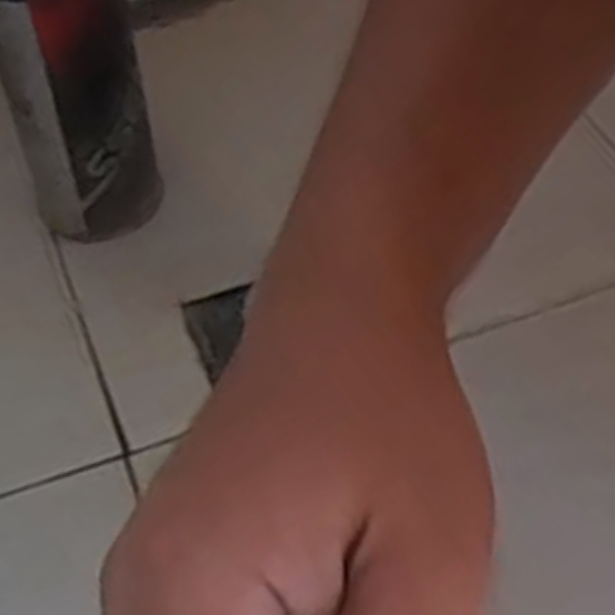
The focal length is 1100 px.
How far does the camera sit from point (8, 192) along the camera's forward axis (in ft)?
1.95

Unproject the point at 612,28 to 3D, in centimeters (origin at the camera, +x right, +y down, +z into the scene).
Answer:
(9.9, -9.1, 36.0)

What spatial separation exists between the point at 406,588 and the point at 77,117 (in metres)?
0.32

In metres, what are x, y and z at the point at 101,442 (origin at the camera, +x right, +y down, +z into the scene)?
(-0.090, 0.059, 0.482)

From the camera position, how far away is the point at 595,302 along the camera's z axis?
527 millimetres

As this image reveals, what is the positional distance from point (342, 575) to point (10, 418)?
0.32 m

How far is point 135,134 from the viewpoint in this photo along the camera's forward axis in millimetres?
516

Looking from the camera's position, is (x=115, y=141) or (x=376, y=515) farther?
(x=115, y=141)

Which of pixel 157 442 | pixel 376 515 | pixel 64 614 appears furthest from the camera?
pixel 157 442

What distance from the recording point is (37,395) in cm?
51.0

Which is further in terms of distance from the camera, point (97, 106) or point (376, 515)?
point (97, 106)

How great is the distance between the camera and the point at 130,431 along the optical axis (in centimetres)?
48.4

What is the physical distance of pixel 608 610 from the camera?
1.415 feet

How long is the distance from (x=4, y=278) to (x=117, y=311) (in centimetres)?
7.5

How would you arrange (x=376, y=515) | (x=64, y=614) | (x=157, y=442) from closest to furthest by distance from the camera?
(x=376, y=515) → (x=64, y=614) → (x=157, y=442)

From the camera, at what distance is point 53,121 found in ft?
1.57

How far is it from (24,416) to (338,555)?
31.5cm

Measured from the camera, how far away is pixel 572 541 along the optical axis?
0.46 metres

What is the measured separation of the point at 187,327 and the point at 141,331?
0.85 inches

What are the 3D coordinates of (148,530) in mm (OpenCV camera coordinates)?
(-32, 44, 220)

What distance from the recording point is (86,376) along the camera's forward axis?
0.50 m

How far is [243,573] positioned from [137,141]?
1.137ft
